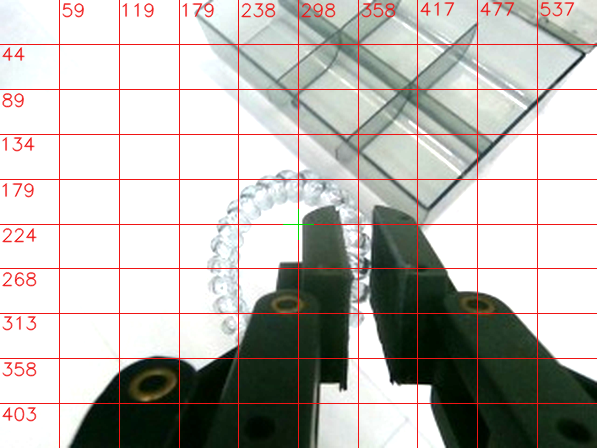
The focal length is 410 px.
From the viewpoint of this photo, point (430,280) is 0.075 m away.
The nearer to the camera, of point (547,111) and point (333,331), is point (333,331).
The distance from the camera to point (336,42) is 0.256 m.
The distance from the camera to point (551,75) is 0.231 m.
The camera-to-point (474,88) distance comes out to 0.250 m.
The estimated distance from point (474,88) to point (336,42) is 0.092 m.
